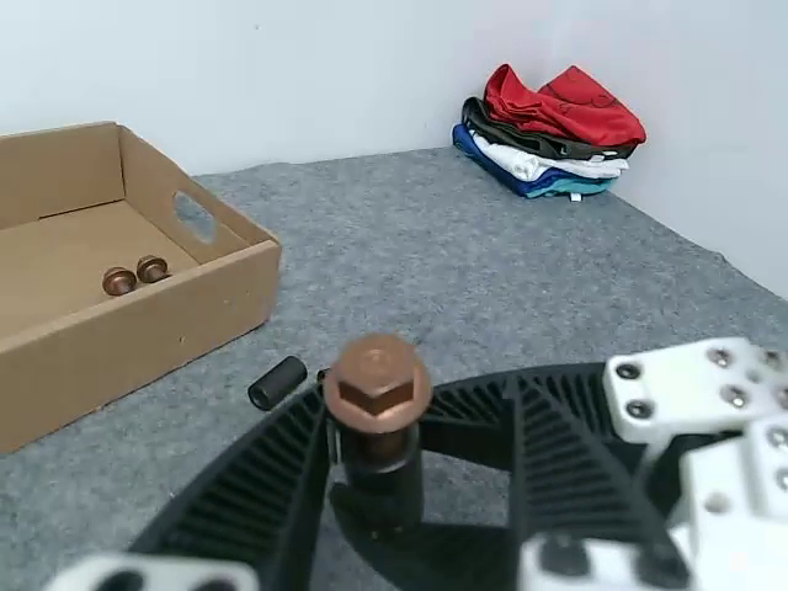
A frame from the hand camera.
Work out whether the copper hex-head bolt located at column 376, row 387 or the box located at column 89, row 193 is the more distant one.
The box.
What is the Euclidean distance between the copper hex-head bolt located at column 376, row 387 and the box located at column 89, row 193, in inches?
Roughly 16.1 in.
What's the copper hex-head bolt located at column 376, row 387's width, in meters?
Roughly 0.020 m.
